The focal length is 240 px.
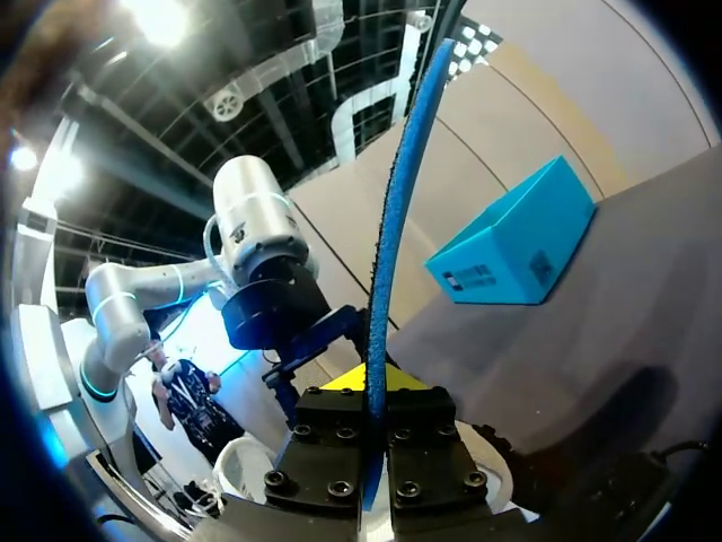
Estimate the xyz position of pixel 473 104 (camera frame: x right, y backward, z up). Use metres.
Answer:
(0.820, -1.511, 1.481)

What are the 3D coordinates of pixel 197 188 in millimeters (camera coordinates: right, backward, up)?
(-4080, -3986, 2043)

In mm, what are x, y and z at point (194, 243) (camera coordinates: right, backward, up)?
(-4772, -4823, 900)

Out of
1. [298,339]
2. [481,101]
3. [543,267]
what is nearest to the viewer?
[298,339]

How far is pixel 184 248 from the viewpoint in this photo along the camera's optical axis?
179.58 inches

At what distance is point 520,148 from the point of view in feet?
4.900

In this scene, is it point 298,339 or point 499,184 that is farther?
point 499,184

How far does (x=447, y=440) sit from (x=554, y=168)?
1.590ft

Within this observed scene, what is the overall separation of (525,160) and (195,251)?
687.2 centimetres

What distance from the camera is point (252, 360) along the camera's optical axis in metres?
1.718

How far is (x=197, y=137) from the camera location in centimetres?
311.0

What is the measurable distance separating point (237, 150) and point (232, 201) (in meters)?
5.747

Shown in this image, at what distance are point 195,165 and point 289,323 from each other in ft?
18.138

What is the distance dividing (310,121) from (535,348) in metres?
6.080

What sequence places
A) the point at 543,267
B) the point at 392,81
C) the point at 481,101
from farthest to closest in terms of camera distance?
the point at 392,81
the point at 481,101
the point at 543,267

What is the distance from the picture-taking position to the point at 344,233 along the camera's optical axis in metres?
1.676

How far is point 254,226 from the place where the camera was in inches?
8.62

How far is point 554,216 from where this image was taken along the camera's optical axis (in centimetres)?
31.1

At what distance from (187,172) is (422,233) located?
4.873 meters

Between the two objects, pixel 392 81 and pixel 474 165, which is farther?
pixel 392 81

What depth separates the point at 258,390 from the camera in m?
1.673

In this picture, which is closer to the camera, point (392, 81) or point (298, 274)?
point (298, 274)

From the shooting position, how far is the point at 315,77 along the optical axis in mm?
3553
